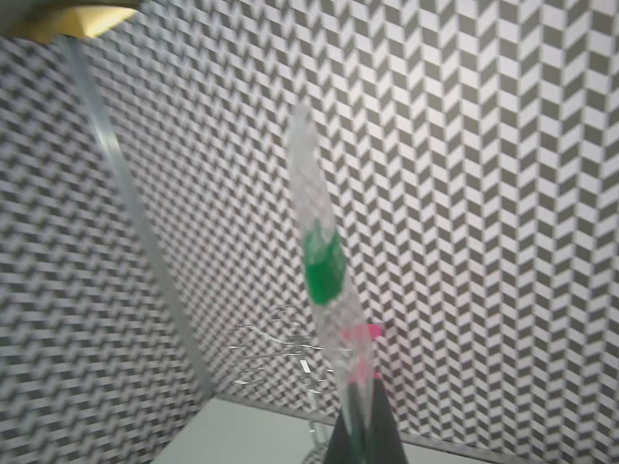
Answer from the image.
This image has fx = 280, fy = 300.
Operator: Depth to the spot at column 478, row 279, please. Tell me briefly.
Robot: Estimated at 0.407 m.
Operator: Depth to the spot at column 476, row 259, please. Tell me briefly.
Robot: Estimated at 0.400 m.
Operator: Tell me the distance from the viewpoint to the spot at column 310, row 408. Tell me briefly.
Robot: Close to 0.705 m.
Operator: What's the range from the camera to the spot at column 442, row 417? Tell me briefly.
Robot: Around 0.514 m.
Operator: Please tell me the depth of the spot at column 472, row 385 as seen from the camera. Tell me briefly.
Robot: Maybe 0.462 m.
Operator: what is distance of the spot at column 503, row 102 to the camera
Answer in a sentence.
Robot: That's 0.331 m.
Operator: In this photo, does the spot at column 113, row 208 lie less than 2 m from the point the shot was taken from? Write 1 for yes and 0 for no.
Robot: 1
